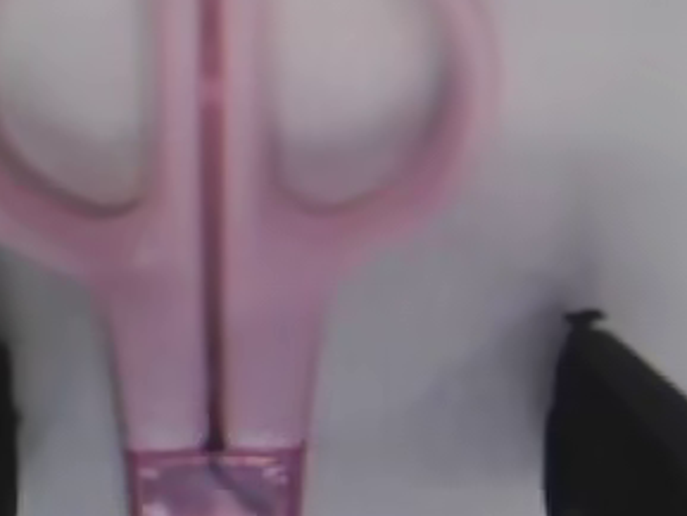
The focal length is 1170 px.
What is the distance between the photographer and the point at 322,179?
0.360ft

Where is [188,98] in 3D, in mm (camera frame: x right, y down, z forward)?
(-14, -14, 105)

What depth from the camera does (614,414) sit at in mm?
103

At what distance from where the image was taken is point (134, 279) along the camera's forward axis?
0.364ft

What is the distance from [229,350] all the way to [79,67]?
0.03 metres

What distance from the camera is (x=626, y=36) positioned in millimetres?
107

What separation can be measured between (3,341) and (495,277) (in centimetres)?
4.8

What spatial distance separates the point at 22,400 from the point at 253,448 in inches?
0.92

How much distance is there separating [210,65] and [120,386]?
0.03 meters

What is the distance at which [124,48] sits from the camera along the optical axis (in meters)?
0.10

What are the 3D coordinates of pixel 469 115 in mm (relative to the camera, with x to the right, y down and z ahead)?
(12, -13, 108)

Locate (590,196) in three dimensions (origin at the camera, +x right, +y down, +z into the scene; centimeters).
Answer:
(2.3, -0.6, 11.3)

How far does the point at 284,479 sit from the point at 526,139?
42mm

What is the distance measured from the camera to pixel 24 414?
0.12 m

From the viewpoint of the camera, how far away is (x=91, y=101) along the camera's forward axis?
4.09 inches

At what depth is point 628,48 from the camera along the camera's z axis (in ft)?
0.35

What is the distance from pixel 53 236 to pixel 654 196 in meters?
0.06

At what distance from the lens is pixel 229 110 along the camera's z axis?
0.345 feet
